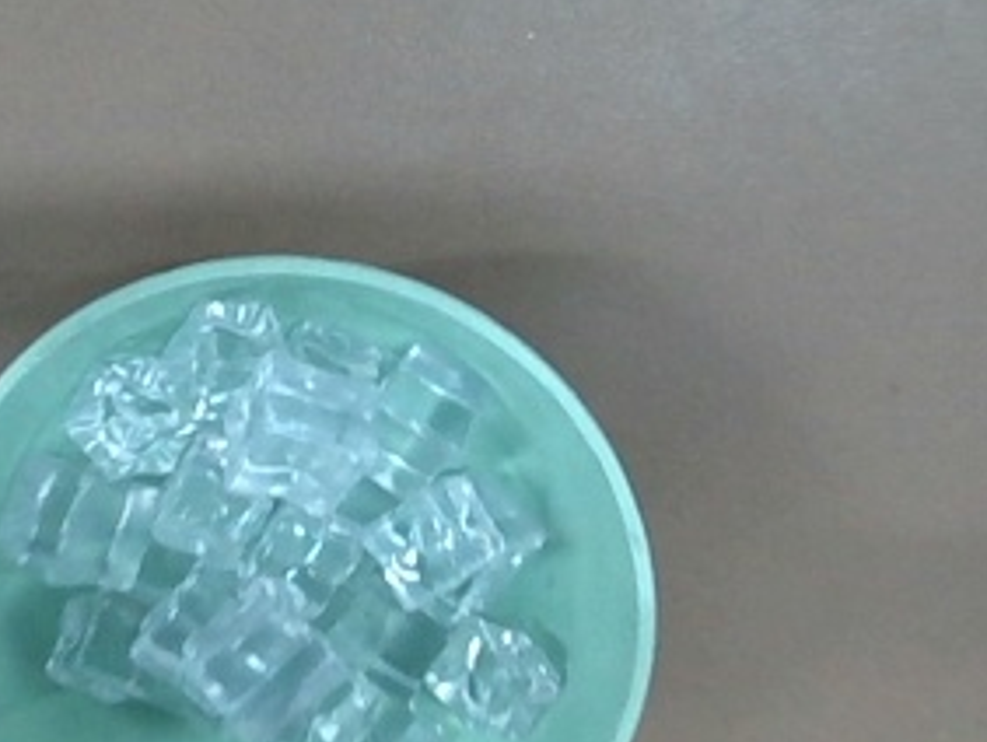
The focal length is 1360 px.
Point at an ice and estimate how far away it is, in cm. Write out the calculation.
Location: (498, 677)
Opposite edges: (446, 651), (548, 706)
Span in the image = √((548 - 446)² + (706 - 651)²) = 116 px
True span ≈ 2.4 cm
Distance from the camera = focal length · true span / span in the image = 1360 · 2.4 / 116 = 28.1 cm
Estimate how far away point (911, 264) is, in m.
0.286
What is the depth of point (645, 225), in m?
0.285
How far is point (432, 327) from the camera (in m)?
0.252
